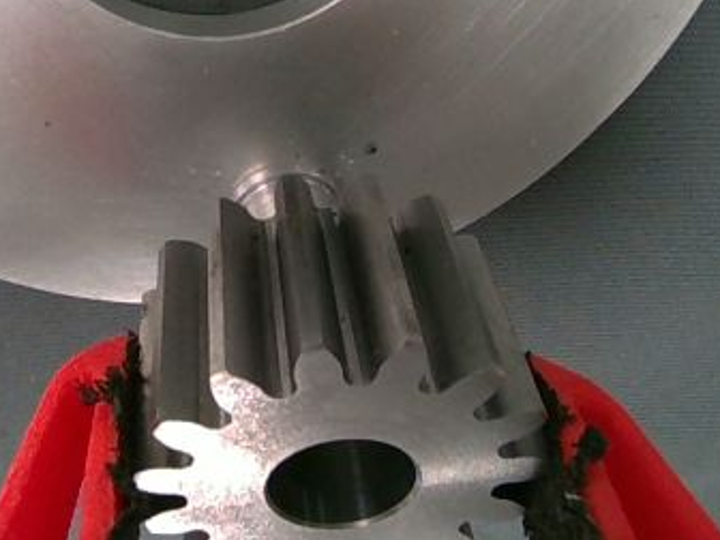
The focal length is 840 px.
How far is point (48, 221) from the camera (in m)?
0.112
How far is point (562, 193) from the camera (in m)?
0.131
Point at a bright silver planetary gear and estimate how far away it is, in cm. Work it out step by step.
Position in the image: (346, 406)
Opposite edges: (147, 377), (535, 389)
Apparent span = √((535 - 147)² + (389 - 377)²) = 388 px
Physical span ≈ 3.7 cm
Depth = focal length × physical span / apparent span = 840 × 3.7 / 388 = 8.0 cm
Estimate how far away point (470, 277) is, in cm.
8.6
